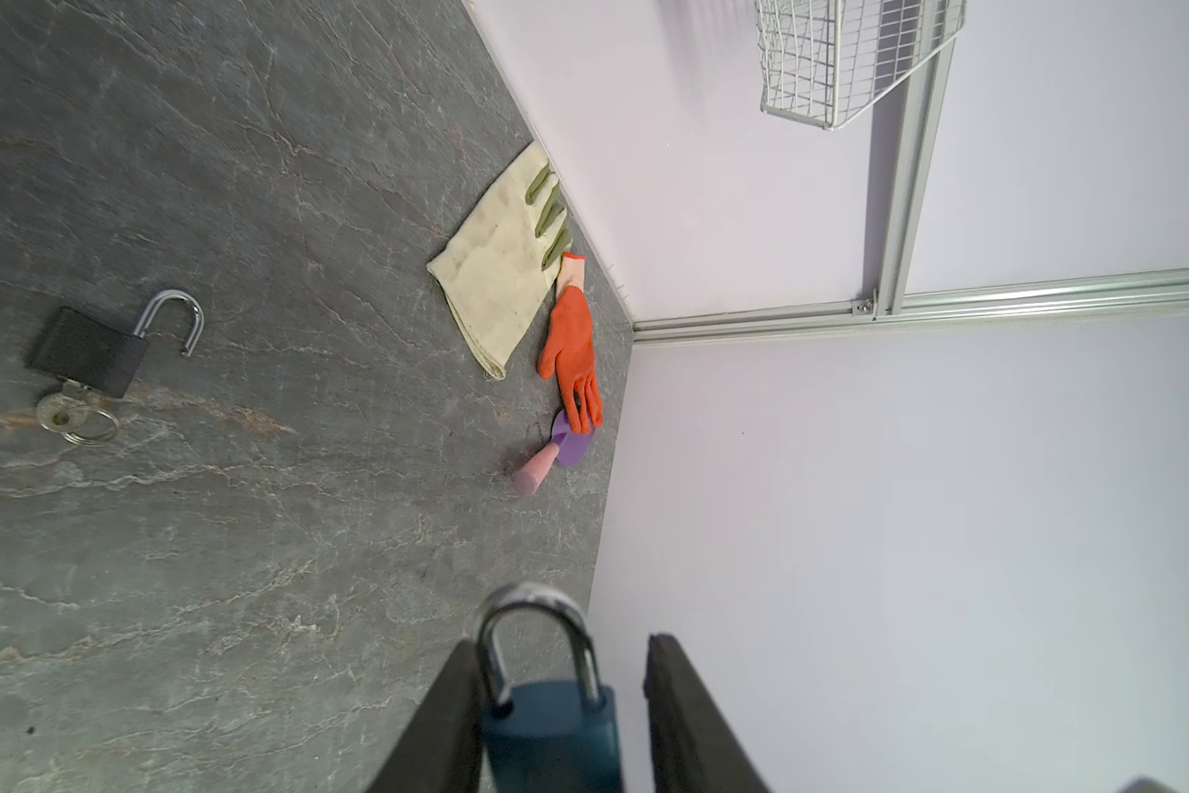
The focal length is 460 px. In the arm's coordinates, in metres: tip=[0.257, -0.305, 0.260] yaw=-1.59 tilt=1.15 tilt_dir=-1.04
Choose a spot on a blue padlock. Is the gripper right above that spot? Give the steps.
Blue padlock: at (551, 740)
Going straight down, the gripper lands at: (554, 671)
Gap right in the image ≈ -0.014 m
Gap up in the image ≈ -0.003 m
Image right, in the arm's axes = (cos(yaw), sin(yaw)) = (cos(-1.59), sin(-1.59)) = (-0.019, -1.000)
Image up, in the arm's axes = (-sin(yaw), cos(yaw)) = (1.000, -0.019)
Move = gap right × image right + gap up × image up = -0.014 × (-0.019, -1.000) + (-0.003) × (1.000, -0.019) = (-0.003, 0.014) m
Goal = tip + move = (0.257, -0.305) + (-0.003, 0.014) = (0.254, -0.291) m
Distance to move = √((-0.003)² + 0.014²) = 0.014 m
Lined up (within 0.02 m)? 0.014 < 0.02, so yes
